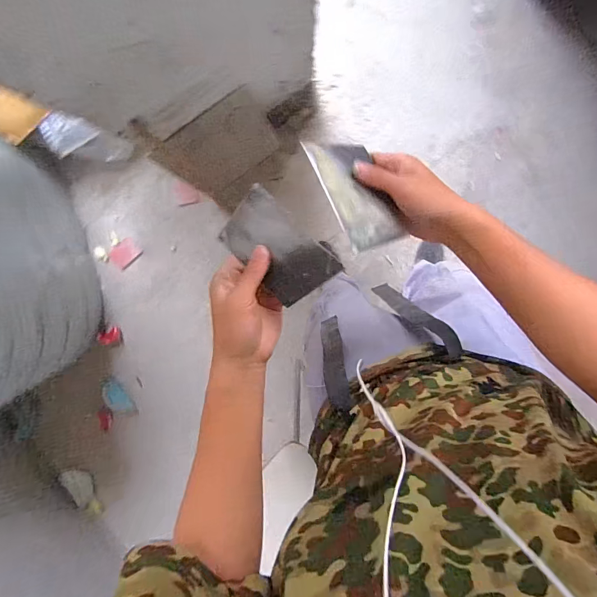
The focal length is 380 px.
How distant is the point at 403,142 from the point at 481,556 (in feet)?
4.260

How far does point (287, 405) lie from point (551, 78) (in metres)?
1.340

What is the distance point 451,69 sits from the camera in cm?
119.5

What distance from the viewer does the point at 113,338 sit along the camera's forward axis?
1.421 metres

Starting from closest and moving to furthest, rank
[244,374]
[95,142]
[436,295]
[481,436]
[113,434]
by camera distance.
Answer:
[481,436] → [244,374] → [436,295] → [95,142] → [113,434]

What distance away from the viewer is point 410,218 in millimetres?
400

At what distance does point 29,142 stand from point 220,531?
1289mm

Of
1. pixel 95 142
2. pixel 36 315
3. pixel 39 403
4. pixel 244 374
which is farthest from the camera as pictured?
pixel 39 403

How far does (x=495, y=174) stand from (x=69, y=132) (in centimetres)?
142.5

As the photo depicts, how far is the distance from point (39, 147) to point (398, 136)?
118.8 centimetres

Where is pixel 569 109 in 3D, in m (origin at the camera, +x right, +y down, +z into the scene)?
(0.900, -0.628, 1.153)

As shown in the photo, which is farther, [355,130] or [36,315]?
[355,130]

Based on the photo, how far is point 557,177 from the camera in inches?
52.00

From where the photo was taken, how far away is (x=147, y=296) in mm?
1414

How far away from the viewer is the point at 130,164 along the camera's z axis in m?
1.274

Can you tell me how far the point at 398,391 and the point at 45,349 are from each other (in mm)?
1067

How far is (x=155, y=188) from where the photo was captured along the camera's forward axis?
1301mm

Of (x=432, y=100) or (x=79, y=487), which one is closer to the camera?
(x=432, y=100)

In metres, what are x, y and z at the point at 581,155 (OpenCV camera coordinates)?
(0.981, -0.495, 1.222)

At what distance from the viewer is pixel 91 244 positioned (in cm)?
136.1

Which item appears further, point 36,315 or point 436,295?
point 36,315

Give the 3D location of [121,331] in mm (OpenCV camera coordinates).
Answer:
(-635, 109, 1429)

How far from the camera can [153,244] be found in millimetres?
1365
